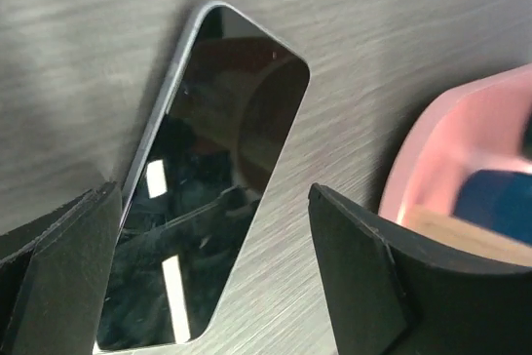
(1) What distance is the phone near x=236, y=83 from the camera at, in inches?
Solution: 6.8 in
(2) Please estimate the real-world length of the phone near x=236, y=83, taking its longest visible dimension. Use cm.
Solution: 15.9 cm
